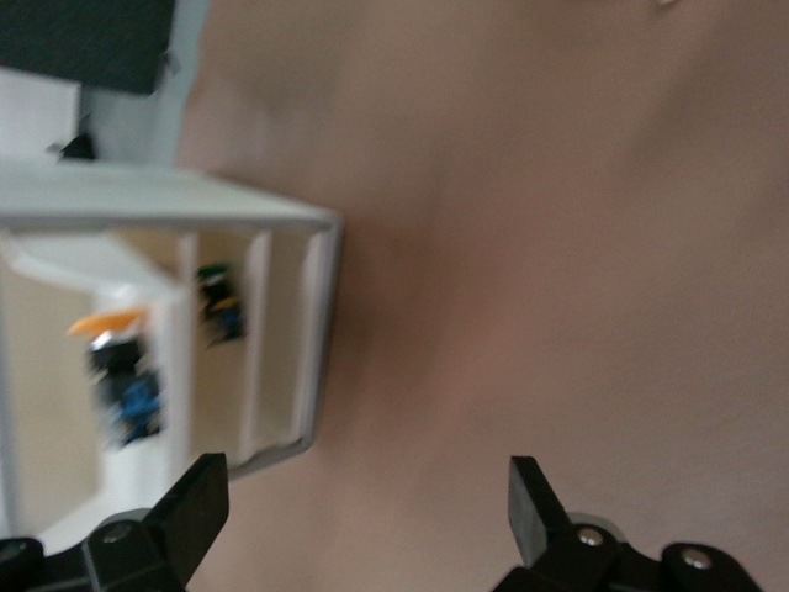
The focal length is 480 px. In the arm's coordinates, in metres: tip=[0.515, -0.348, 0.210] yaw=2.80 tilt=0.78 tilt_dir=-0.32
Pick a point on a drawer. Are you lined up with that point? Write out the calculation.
Drawer: pixel (313, 332)
Going straight down, the gripper lands at: (611, 366)
Error right in the picture ≈ -0.304 m
Error up in the picture ≈ -0.006 m, after correcting for the viewing angle (in raw pixels, the point is above the landing spot)
Picture right, in the arm's axes = (cos(yaw), sin(yaw)) = (cos(2.80), sin(2.80)) = (-0.942, 0.335)
Picture up, in the arm's axes = (-sin(yaw), cos(yaw)) = (-0.335, -0.942)
Move = error right × picture right + error up × picture up = -0.304 × (-0.942, 0.335) + (-0.006) × (-0.335, -0.942) = (0.288, -0.096) m
Goal = tip + move = (0.515, -0.348) + (0.288, -0.096) = (0.803, -0.444) m
Distance to move = √(0.288² + (-0.096)²) = 0.304 m
Lined up (within 0.02 m)? 0.304 ≥ 0.02, so no
